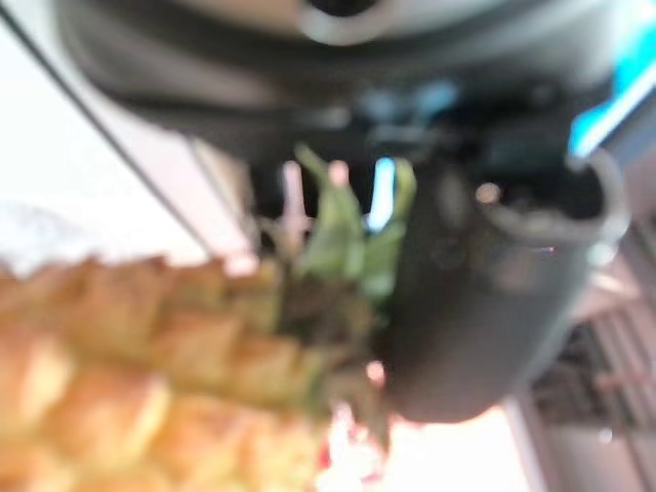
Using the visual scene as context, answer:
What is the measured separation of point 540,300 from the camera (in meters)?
0.05

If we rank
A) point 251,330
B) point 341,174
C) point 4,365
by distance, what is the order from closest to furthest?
point 4,365 → point 251,330 → point 341,174

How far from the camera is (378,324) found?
80 mm

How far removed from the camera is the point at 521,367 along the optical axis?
6.1 cm

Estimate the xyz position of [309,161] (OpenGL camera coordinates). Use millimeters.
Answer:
(-8, 22, -72)

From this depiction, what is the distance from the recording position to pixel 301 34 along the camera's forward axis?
43 mm

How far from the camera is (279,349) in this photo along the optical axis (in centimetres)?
7.5

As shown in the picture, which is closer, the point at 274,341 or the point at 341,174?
the point at 274,341

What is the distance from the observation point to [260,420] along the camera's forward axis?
0.222ft

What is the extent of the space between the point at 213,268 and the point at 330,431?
51 millimetres

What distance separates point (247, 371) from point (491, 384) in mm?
52

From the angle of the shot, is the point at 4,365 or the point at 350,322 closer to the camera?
the point at 4,365

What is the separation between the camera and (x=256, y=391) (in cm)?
6.9

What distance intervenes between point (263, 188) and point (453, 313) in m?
0.07

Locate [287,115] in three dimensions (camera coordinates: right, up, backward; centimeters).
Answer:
(-1.0, 2.5, -5.3)

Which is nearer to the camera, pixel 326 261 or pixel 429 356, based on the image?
pixel 429 356

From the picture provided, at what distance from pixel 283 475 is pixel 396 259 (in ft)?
0.18

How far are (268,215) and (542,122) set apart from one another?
81 mm

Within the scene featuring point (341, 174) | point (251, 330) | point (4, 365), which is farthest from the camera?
point (341, 174)

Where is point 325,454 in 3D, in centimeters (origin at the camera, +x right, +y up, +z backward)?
(-0.4, -4.6, -7.3)

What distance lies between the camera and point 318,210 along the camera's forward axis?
101mm

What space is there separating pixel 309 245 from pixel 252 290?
0.02 metres

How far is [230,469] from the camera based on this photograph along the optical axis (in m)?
0.06
